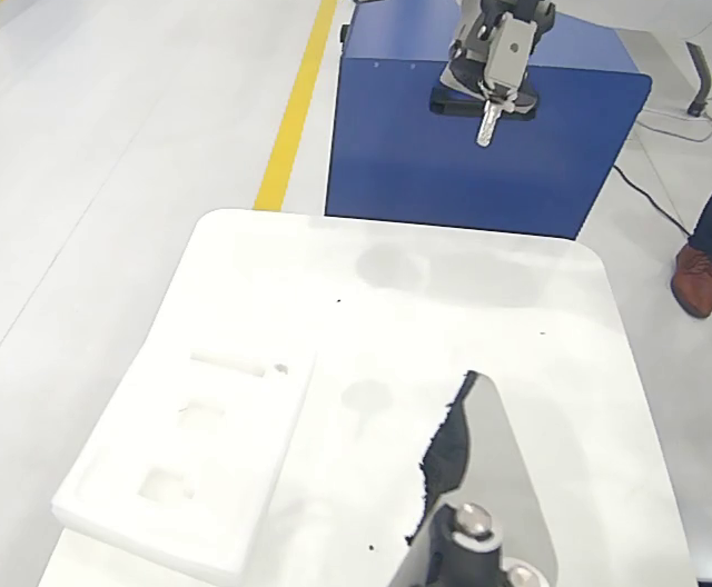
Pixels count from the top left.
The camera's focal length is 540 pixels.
> What's the camera's distance to the spot at pixel 5,381?
a: 4.1 feet
b: 1.7 feet
c: 6.3 feet
d: 2.6 feet
a
> how far the spot at pixel 300,159 from the spot at pixel 82,407
a: 2.2 feet
b: 4.4 feet
b
> Measure the spot at pixel 318,41 to the spot at pixel 5,381, straight line.
a: 1.5 feet
b: 2.6 feet
c: 8.1 feet
d: 4.6 feet
c
> Camera distance of the spot at pixel 689,105?
a: 9.2 feet
b: 5.0 feet
c: 31.6 feet
d: 17.1 feet
a
> Give me the range from the camera to the spot at pixel 323,543.
a: 1.7 feet
b: 2.4 feet
c: 3.5 feet
d: 1.2 feet
a
